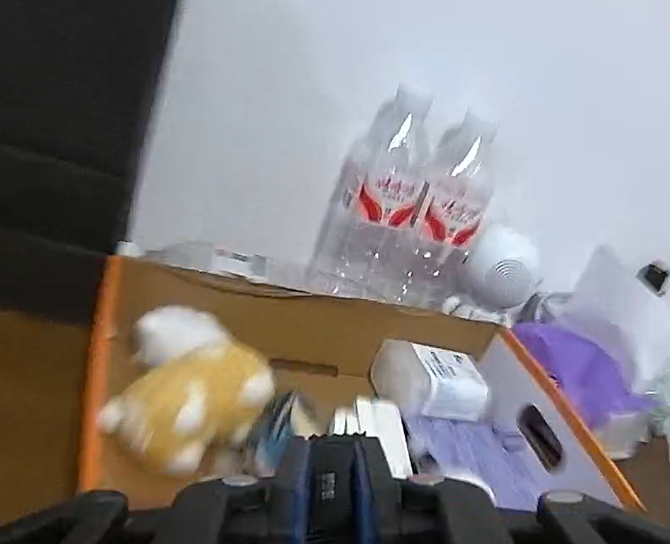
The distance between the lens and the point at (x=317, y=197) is 58.6cm.
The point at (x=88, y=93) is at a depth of 38.9cm.
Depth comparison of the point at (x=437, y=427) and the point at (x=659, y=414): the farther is the point at (x=659, y=414).
